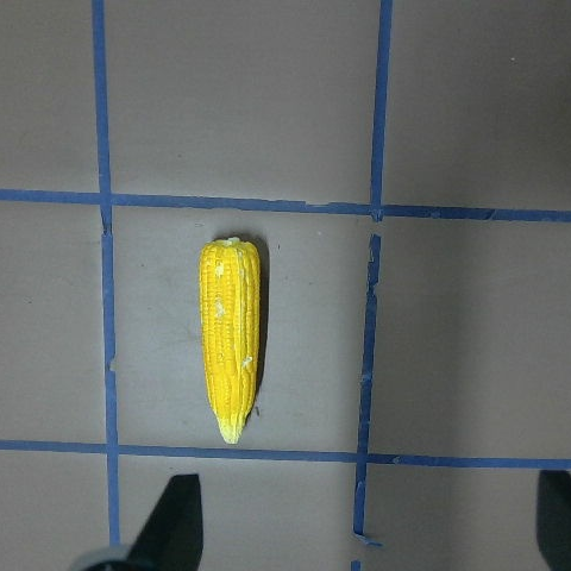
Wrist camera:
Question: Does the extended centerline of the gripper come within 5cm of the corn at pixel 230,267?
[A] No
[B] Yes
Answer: A

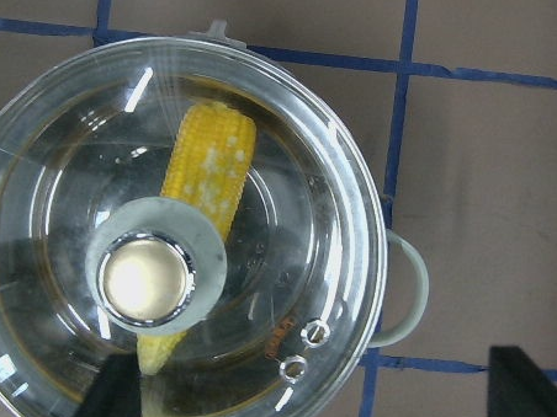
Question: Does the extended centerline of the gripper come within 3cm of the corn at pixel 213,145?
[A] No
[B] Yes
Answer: A

